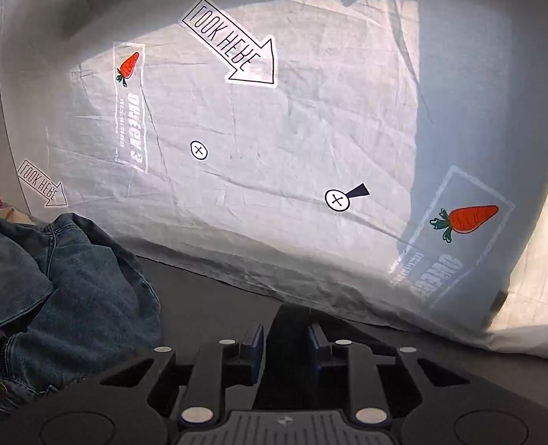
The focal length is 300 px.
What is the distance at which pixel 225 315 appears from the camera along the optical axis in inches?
14.19

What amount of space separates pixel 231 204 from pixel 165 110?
0.534 ft

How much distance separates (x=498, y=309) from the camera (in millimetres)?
264

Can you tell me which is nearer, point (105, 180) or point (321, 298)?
point (321, 298)

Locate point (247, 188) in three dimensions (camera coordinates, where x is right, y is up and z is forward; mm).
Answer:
(-34, 43, 366)

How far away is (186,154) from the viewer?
383 millimetres

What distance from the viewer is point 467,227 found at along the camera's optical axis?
0.827ft

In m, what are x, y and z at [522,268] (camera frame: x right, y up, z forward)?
(0.273, -0.040, 0.231)

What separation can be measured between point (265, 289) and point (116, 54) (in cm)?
42.6

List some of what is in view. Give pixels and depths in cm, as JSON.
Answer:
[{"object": "printed sheet", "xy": [284, 151], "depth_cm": 31.5}]

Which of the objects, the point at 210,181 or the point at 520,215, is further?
the point at 210,181

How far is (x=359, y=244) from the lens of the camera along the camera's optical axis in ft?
1.076

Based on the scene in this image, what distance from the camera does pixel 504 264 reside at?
242mm

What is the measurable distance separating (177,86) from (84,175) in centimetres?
29.7

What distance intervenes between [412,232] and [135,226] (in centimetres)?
46.3

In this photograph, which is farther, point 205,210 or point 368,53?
point 205,210

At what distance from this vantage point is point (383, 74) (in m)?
0.229

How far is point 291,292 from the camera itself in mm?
384
